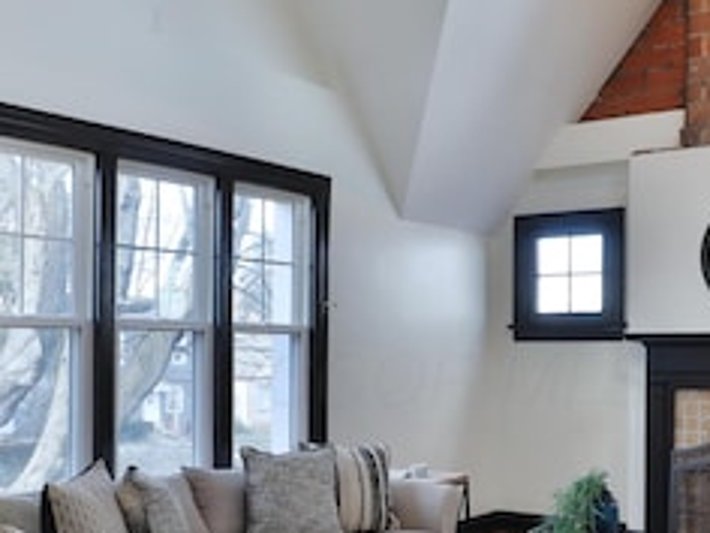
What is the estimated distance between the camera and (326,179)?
5.82 m

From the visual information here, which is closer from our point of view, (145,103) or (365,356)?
(145,103)

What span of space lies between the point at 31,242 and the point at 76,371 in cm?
59

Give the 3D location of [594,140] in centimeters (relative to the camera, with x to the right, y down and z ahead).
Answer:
(160, -83, 670)

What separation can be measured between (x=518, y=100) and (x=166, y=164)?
240cm

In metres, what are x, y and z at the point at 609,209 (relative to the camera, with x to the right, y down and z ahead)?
(1.72, -0.38, 6.73)

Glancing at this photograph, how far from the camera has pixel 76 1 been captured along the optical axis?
14.8 feet

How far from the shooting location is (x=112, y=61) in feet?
15.4

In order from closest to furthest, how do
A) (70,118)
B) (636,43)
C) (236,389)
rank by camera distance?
(70,118) < (236,389) < (636,43)

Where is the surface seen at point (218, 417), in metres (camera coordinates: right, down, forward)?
(-0.68, 0.77, 5.13)

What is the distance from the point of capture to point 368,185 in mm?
6176

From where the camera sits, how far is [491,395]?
280 inches

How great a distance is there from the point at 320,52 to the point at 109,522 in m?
3.09

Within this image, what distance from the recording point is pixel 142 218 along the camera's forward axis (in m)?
4.93

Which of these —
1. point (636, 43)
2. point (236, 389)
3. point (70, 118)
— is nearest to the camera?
point (70, 118)

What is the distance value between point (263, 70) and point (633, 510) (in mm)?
3612

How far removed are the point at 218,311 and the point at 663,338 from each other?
2792 millimetres

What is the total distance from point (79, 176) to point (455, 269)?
299cm

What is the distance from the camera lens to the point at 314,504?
14.2 ft

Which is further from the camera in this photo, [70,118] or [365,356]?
[365,356]

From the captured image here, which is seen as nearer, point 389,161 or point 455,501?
point 455,501

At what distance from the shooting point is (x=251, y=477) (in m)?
4.34

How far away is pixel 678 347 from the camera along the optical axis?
6.11 m
